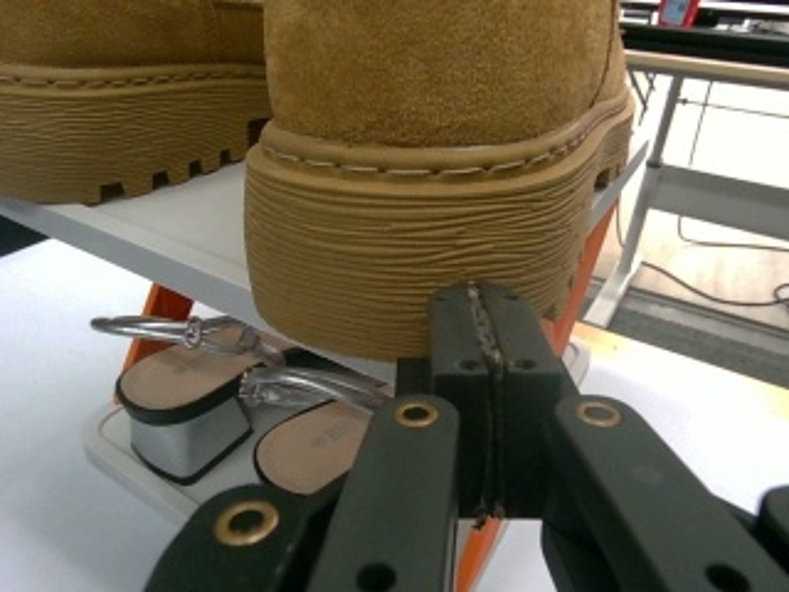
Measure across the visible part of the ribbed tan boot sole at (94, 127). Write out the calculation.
Real span ~ 4.6 cm
Edge pixels: (90, 201), (98, 71)
Span in pixels = sqrt((98 - 90)**2 + (201 - 71)**2) = 130 px
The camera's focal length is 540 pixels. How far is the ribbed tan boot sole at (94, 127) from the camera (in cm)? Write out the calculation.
Depth = focal length * real span / span in pixels = 540 * 4.6 / 130 = 19.1 cm
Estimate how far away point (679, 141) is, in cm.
164.5
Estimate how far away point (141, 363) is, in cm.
29.0
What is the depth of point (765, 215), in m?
1.50
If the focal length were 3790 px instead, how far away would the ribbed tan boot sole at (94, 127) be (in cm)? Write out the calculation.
Depth = focal length * real span / span in pixels = 3790 * 4.6 / 130 = 134.1 cm
